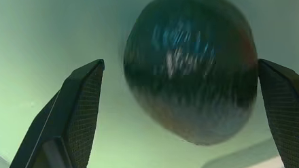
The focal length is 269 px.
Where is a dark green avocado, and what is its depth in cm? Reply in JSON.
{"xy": [191, 63], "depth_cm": 10.5}
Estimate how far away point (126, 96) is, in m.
0.142
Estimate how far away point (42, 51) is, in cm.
12.6
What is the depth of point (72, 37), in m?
0.125
